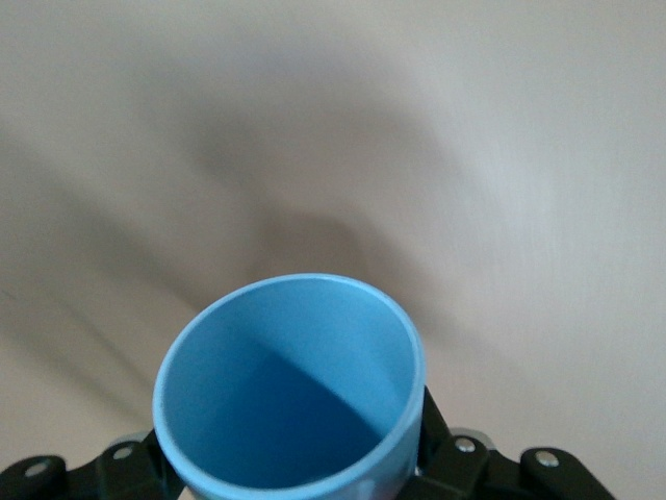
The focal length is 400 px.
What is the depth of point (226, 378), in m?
0.135
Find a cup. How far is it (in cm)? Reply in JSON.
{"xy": [287, 398], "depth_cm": 15.6}
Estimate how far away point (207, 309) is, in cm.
12.7
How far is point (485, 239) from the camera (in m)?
0.180
